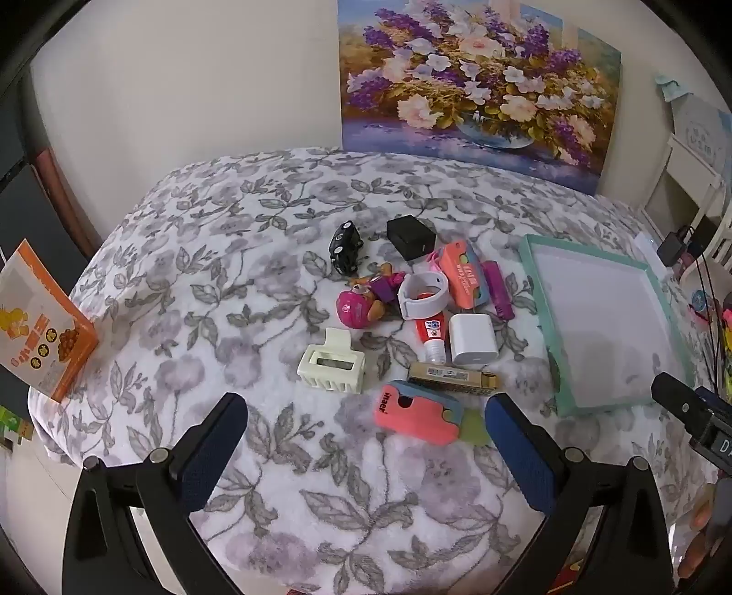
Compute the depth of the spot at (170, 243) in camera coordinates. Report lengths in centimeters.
37.4 centimeters
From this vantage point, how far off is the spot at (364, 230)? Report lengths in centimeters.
36.4 centimeters
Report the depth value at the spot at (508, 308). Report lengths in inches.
10.9 inches
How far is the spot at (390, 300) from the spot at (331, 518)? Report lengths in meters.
0.218 meters
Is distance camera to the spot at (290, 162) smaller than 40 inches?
yes
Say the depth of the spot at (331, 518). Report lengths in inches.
7.0 inches
